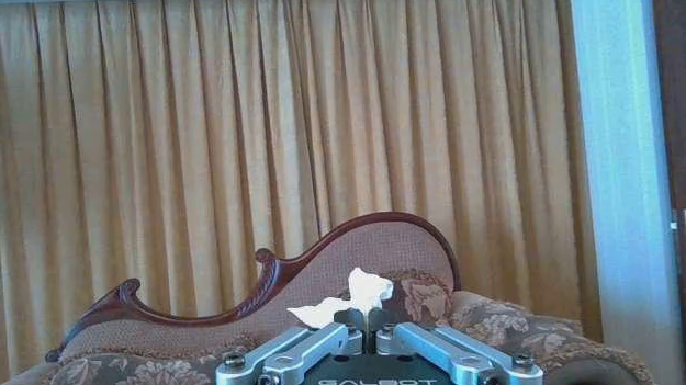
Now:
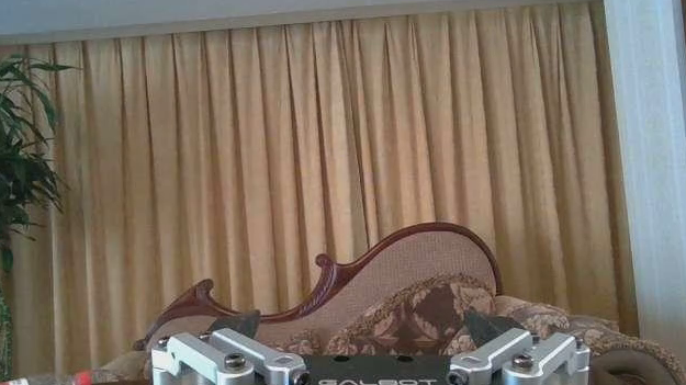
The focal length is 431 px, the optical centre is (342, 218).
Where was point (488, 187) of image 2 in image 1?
[448, 173]
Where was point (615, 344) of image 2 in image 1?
[578, 353]
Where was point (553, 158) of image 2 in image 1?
[515, 143]
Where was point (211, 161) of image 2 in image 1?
[144, 146]
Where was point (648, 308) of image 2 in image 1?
[610, 301]
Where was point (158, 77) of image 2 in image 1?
[82, 50]
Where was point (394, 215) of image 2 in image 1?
[348, 204]
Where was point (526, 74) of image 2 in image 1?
[487, 52]
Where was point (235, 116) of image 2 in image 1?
[171, 96]
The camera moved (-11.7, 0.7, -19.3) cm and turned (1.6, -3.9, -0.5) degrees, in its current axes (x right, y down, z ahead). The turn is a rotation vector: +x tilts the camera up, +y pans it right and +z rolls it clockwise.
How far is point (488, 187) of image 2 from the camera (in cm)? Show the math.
In image 1: (448, 173)
Lens distortion: small
Without the rotation = (448, 173) rotated by (-1.6, 3.9, 0.5) degrees = (480, 185)
Shift in x = 480 - 488 = -8 px, too small to triangulate
Depth ≈ 254.0 cm
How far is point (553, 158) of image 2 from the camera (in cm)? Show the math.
In image 1: (515, 143)
Lens distortion: small
Without the rotation = (515, 143) rotated by (-1.6, 3.9, 0.5) degrees = (550, 155)
Shift in x = 550 - 553 = -3 px, too small to triangulate
Depth ≈ 254.2 cm
